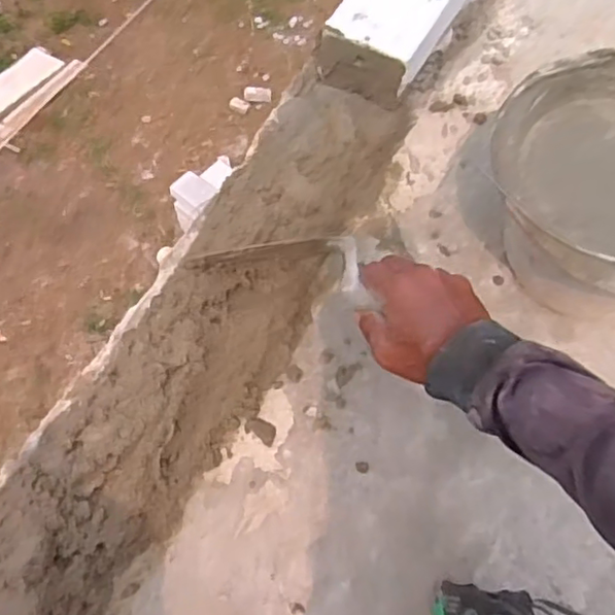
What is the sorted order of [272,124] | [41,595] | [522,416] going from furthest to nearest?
[272,124] → [41,595] → [522,416]

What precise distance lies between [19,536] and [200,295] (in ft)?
0.789

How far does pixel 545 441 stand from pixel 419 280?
143 mm

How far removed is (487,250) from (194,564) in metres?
0.417

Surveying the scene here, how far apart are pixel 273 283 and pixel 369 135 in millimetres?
212

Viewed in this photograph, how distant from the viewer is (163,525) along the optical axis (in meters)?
0.556

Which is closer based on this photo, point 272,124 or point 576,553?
point 576,553

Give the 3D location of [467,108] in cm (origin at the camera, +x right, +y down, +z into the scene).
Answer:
(19.1, -23.9, 77.0)

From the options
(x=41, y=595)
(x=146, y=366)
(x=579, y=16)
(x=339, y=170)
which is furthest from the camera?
(x=579, y=16)

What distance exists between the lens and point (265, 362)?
612 millimetres

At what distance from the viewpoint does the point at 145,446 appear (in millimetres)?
533

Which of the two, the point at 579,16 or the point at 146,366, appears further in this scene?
the point at 579,16

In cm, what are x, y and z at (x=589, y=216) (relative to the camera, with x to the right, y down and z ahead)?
(24.7, -8.1, 58.0)

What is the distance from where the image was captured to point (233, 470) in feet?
1.917

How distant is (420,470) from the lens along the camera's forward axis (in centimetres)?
58.9

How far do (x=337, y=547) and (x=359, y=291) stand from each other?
22.0cm

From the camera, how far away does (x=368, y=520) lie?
1.900 ft

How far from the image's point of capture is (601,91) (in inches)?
24.53

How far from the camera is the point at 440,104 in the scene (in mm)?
771

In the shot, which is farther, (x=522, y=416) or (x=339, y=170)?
(x=339, y=170)

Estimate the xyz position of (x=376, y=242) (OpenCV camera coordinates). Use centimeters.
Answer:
(7.2, -7.0, 68.8)

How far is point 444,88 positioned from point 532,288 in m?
0.278

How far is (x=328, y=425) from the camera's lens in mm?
608
